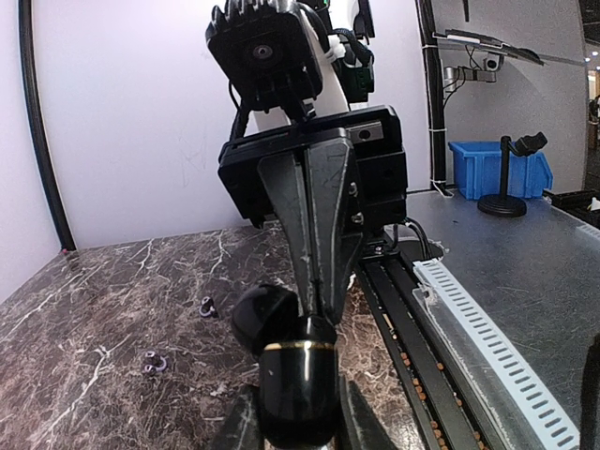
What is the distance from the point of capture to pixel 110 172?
0.72 metres

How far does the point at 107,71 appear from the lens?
2.060 feet

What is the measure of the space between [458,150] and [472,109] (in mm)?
324

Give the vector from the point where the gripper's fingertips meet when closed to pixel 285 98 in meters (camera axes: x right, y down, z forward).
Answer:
(-0.005, -0.107, 0.035)

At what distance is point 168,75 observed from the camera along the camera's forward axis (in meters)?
0.64

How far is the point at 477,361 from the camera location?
25.4cm

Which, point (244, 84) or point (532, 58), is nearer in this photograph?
point (244, 84)

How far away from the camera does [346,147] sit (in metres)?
0.14

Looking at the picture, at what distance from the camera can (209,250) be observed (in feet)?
1.95

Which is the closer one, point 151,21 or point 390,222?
point 390,222

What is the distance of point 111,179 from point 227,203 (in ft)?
1.03

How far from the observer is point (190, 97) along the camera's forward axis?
0.67 metres

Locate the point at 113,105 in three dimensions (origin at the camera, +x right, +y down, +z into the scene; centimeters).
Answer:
(-43.2, -29.2, 65.9)

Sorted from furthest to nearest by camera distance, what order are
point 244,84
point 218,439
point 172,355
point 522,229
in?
point 522,229
point 172,355
point 244,84
point 218,439

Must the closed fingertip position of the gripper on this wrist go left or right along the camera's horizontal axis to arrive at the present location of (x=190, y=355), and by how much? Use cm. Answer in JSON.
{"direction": "left", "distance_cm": 11.6}

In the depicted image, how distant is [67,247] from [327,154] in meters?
0.91

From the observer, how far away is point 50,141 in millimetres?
678

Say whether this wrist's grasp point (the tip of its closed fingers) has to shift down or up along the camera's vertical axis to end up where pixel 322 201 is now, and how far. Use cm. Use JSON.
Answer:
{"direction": "up", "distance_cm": 6.5}

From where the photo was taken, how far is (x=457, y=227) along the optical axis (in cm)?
53.7

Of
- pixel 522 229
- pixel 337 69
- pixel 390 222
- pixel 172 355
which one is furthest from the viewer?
pixel 522 229

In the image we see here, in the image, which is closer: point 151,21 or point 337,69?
point 337,69

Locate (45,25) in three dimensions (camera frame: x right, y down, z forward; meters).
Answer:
(-0.659, -0.535, 0.562)

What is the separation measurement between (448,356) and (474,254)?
0.22 m

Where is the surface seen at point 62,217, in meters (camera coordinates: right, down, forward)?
(-0.645, -0.026, 0.743)

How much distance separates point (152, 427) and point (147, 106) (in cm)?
66.9

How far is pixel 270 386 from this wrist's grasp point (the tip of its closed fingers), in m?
0.02

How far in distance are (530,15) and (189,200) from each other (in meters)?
1.25
